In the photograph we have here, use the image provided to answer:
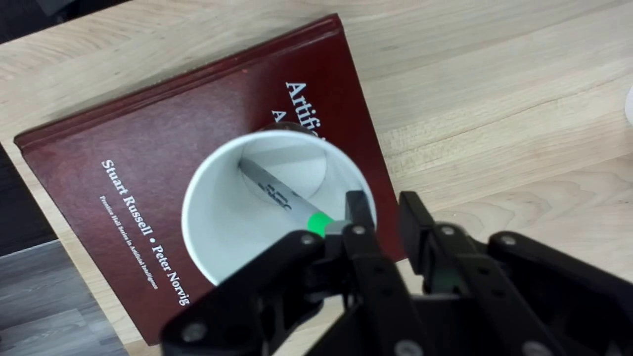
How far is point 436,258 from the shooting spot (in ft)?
0.402

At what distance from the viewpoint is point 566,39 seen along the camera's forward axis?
11.33 inches

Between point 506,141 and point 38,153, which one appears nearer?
point 38,153

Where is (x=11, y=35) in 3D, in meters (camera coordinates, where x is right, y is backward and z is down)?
(-0.872, -1.030, -0.406)

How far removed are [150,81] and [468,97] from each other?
0.834 feet

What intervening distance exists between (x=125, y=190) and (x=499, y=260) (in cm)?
25.3

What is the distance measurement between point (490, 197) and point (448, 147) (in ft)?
0.213

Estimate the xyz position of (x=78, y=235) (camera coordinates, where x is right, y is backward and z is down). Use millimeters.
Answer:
(-184, -279, 43)

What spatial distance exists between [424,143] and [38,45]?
0.309m

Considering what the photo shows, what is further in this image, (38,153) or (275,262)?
(38,153)

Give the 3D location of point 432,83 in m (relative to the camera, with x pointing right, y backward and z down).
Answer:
(0.092, -0.293, -0.077)

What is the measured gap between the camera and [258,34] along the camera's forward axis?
275mm

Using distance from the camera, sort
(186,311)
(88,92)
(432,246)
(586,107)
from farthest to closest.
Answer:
(586,107)
(88,92)
(432,246)
(186,311)

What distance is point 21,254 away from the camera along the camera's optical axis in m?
1.247

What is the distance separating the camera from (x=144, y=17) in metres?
0.268

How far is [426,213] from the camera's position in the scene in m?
0.145

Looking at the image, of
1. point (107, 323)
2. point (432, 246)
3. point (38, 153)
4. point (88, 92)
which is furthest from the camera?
point (107, 323)

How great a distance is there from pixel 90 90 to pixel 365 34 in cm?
21.7

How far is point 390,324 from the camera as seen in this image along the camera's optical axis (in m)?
0.076

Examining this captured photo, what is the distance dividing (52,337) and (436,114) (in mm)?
1671

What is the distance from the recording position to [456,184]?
323mm

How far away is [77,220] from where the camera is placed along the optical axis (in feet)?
0.902

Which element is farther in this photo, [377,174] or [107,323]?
[107,323]
